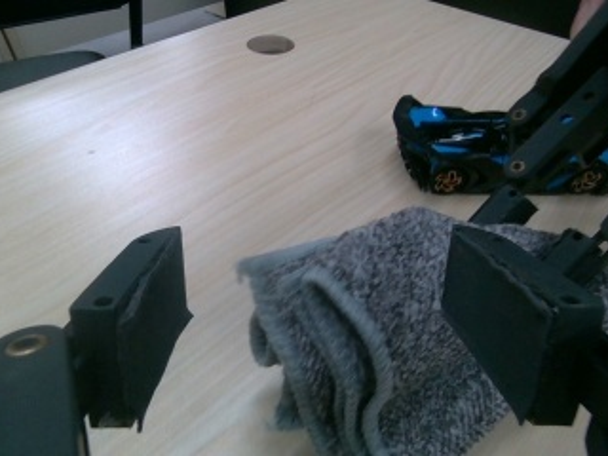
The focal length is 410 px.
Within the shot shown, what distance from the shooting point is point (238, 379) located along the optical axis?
7.01 inches

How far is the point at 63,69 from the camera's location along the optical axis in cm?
80.7

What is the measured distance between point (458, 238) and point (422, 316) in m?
0.06

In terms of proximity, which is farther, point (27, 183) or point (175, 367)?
point (27, 183)

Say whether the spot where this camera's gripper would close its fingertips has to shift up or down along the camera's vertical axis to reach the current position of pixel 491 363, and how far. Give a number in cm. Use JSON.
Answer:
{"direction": "down", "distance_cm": 1.8}

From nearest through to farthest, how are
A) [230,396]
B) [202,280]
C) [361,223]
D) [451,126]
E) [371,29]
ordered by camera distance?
[230,396]
[202,280]
[361,223]
[451,126]
[371,29]

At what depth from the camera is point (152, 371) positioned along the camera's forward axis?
74 millimetres

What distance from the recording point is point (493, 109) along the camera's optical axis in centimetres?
35.8

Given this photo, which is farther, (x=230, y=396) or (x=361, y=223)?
(x=361, y=223)

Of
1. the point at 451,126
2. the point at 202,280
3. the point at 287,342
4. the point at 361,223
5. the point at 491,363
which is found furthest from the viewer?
the point at 451,126

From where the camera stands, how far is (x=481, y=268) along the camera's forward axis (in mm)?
82

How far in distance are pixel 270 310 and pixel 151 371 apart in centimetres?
6.6

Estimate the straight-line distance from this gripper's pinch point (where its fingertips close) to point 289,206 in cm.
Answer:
14.4

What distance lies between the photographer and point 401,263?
14.1 cm

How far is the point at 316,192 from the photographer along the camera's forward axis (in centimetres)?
26.6

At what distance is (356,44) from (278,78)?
0.371 ft

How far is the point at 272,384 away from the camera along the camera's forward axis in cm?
17.8

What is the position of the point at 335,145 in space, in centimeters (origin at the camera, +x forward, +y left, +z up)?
(30.4, -2.2, 6.0)

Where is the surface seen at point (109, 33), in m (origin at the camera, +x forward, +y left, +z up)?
(1.446, 0.708, 0.709)

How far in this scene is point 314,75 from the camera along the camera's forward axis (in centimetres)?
38.0

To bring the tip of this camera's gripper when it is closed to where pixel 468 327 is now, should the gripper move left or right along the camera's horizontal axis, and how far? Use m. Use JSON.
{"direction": "right", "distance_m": 0.032}

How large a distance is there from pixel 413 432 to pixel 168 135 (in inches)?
9.87

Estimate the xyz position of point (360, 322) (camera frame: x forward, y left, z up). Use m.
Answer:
(0.129, -0.017, -0.029)

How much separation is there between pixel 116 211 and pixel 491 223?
202 millimetres

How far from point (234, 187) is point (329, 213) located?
6.4cm

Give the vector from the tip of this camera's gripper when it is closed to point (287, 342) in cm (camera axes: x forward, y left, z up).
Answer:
(2.1, 0.7, -3.0)
